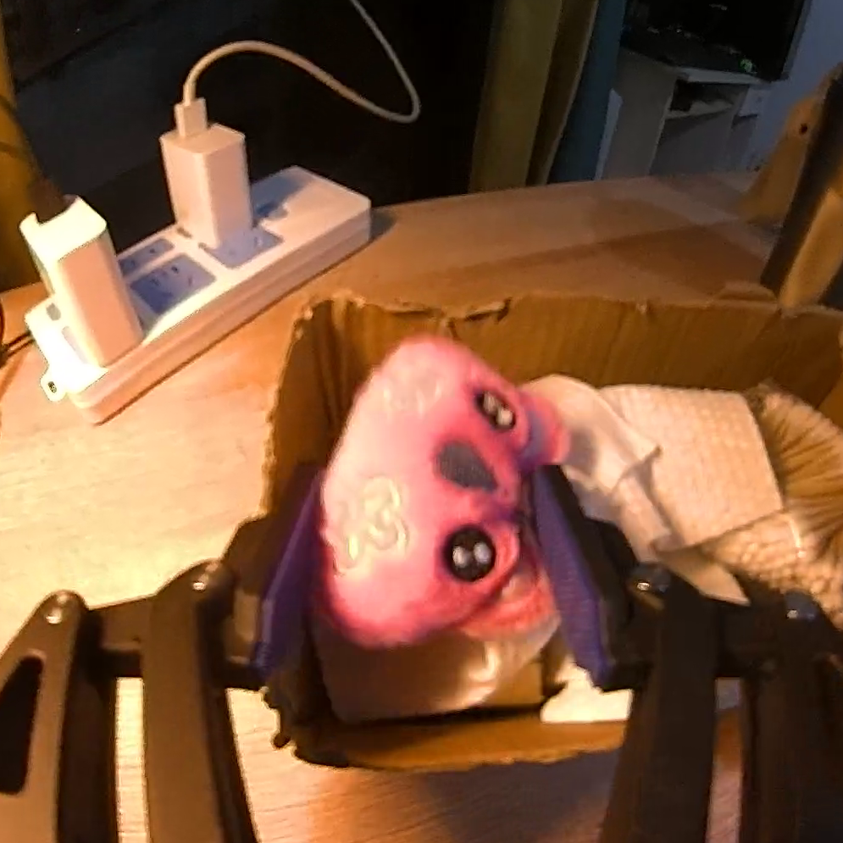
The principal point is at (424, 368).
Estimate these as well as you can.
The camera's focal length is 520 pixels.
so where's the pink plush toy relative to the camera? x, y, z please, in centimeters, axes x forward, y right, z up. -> 8.9, 0.1, -3.5
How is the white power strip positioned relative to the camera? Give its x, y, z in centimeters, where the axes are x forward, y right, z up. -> 21.9, -10.6, 2.4
